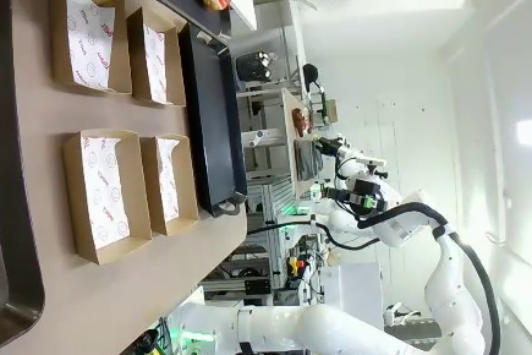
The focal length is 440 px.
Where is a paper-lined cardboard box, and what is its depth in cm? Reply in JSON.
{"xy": [75, 145], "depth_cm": 44.2}
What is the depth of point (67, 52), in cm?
42.9
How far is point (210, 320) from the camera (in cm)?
105.0
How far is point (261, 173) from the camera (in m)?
3.054
